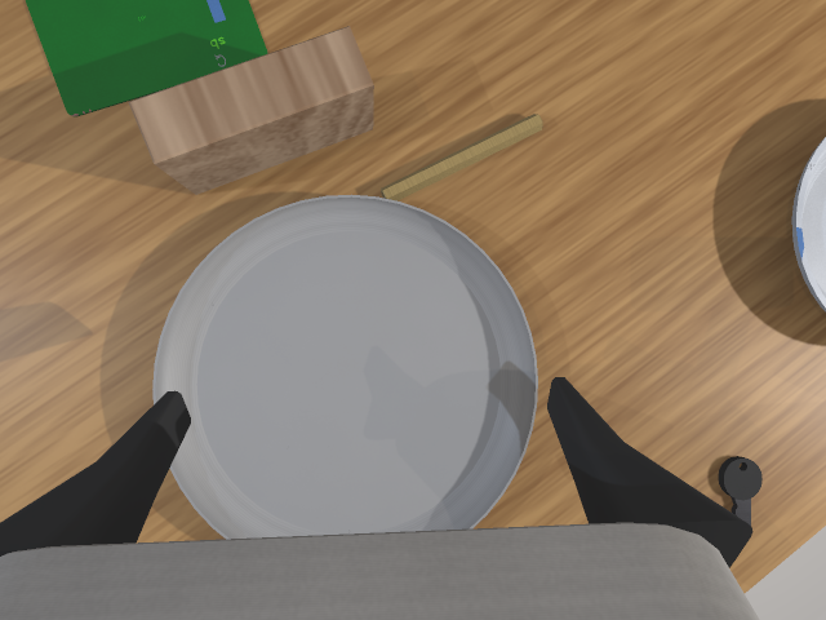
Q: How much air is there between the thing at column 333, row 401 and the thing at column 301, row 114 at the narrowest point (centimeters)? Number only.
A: 2.1
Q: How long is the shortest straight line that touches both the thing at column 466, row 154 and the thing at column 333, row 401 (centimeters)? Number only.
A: 0.5
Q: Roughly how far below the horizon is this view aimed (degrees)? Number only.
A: 84
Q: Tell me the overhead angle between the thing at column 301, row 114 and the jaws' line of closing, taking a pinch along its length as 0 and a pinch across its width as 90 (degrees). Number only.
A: 21
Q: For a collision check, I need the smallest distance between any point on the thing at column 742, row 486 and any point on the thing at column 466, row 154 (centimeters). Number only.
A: 17.3
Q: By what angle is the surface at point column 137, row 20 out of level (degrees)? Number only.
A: 0
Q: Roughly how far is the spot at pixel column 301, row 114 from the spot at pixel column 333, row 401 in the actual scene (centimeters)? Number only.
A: 11.2
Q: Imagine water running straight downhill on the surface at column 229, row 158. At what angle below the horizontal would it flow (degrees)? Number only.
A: 90
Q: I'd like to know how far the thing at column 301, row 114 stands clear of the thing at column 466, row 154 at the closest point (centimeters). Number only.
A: 2.5
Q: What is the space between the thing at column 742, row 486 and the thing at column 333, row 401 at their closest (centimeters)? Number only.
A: 9.7
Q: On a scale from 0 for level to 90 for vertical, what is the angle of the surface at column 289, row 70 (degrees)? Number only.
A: 0
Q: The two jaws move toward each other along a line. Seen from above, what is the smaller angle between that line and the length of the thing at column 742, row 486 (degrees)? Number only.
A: 78
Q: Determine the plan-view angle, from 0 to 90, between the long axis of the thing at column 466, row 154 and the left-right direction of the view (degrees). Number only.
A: 27
